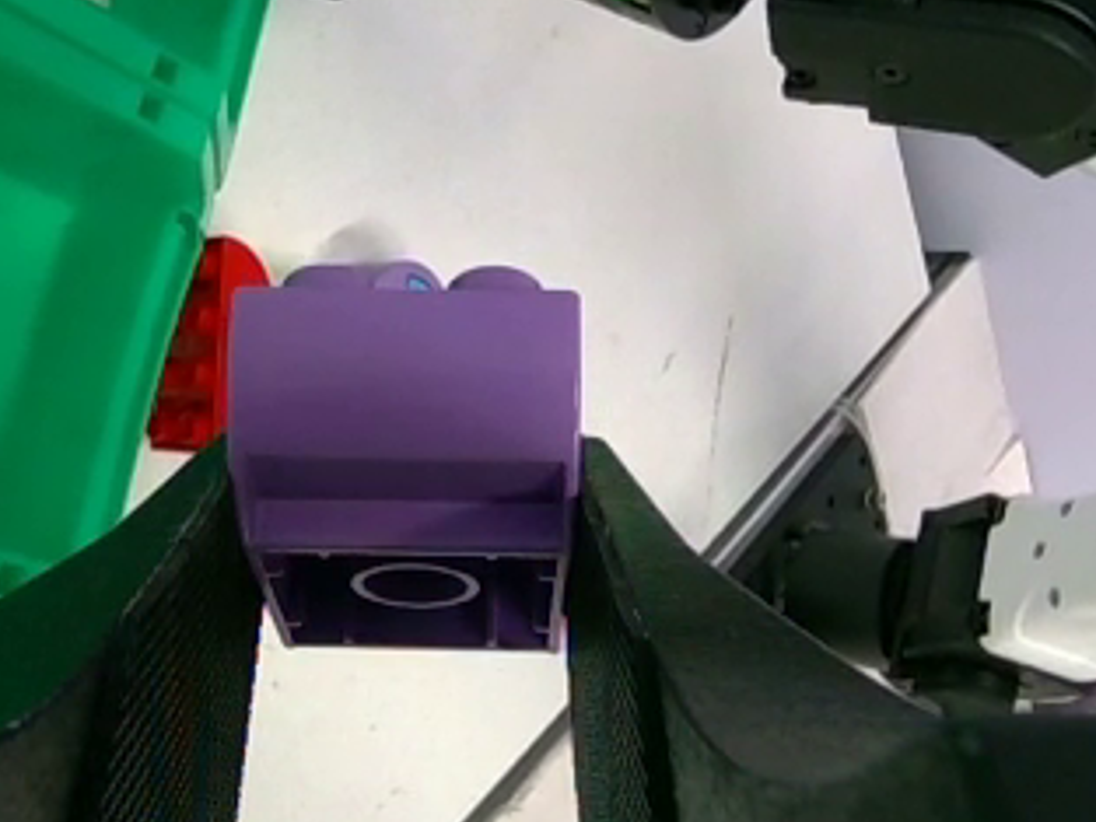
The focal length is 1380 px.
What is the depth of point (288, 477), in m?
0.122
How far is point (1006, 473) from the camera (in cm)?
89.0
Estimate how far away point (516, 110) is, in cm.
54.3
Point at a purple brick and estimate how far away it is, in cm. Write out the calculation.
Position in the image: (407, 404)
Opposite edges: (229, 456), (579, 456)
Apparent size = 579 - 229 = 350 px
Physical size ≈ 3.1 cm
Depth = focal length * physical size / apparent size = 1380 * 3.1 / 350 = 12.2 cm
